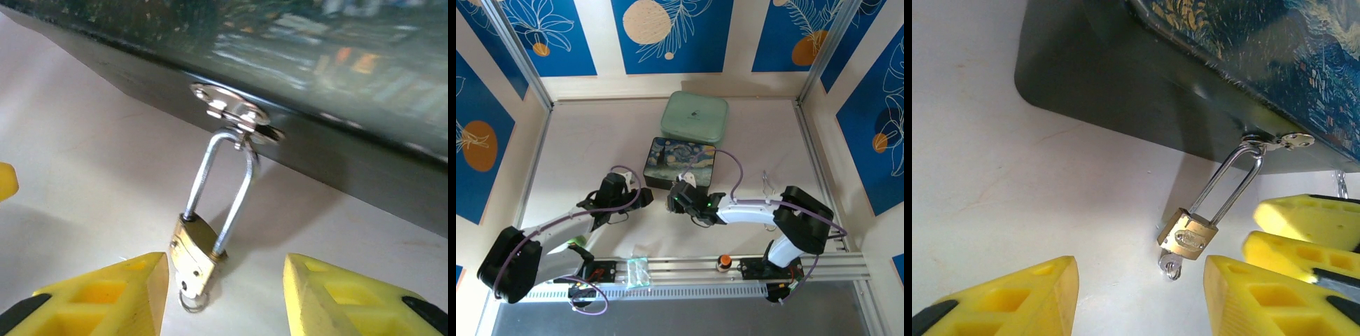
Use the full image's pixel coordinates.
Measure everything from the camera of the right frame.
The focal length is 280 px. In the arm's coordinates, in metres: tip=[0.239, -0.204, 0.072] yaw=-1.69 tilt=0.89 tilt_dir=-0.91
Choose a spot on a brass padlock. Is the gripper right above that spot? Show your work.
Brass padlock: at (1188, 236)
Spot straight below the gripper: (1064, 250)
Gap right in the picture ≈ 0.068 m
Gap up in the picture ≈ 0.002 m
Picture right, in the arm's axes = (cos(yaw), sin(yaw)) = (cos(-1.69), sin(-1.69)) = (-0.119, -0.993)
Picture up, in the arm's axes = (-sin(yaw), cos(yaw)) = (0.993, -0.119)
Move = gap right · picture right + gap up · picture up = 0.068 · (-0.119, -0.993) + 0.002 · (0.993, -0.119) = (-0.006, -0.068) m
Target = tip + move = (0.239, -0.204) + (-0.006, -0.068) = (0.233, -0.272) m
Distance to move = √((-0.006)² + (-0.068)²) = 0.068 m
Lined up (within 0.02 m)? 0.068 ≥ 0.02, so no
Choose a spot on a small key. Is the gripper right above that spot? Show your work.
Small key: at (1170, 264)
Spot straight below the gripper: (1064, 250)
Gap right in the picture ≈ 0.074 m
Gap up in the picture ≈ -0.018 m
Picture right, in the arm's axes = (cos(yaw), sin(yaw)) = (cos(-1.69), sin(-1.69)) = (-0.119, -0.993)
Picture up, in the arm's axes = (-sin(yaw), cos(yaw)) = (0.993, -0.119)
Move = gap right · picture right + gap up · picture up = 0.074 · (-0.119, -0.993) + (-0.018) · (0.993, -0.119) = (-0.027, -0.071) m
Target = tip + move = (0.239, -0.204) + (-0.027, -0.071) = (0.212, -0.275) m
Distance to move = √((-0.027)² + (-0.071)²) = 0.076 m
Lined up (within 0.02 m)? 0.076 ≥ 0.02, so no
